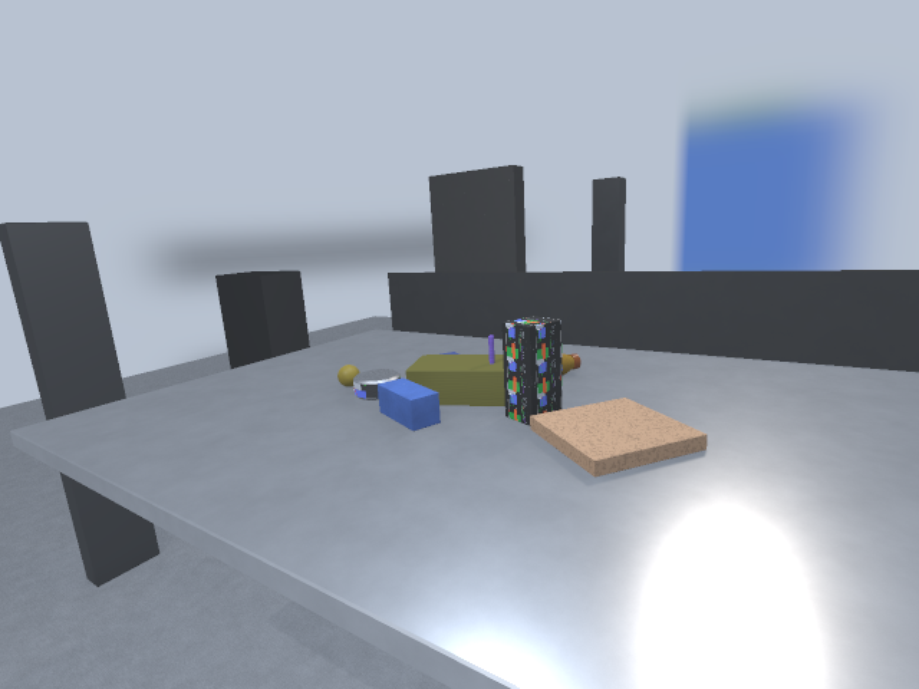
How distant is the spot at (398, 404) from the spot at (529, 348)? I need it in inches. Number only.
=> 8
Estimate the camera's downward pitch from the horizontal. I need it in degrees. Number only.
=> 13
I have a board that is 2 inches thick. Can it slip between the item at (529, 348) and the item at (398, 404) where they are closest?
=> yes
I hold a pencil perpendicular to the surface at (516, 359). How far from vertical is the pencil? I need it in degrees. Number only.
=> 90
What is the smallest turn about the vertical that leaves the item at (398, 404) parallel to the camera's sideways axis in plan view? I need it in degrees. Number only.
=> 55
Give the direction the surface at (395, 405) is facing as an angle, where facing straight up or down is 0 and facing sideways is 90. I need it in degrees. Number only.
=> 90
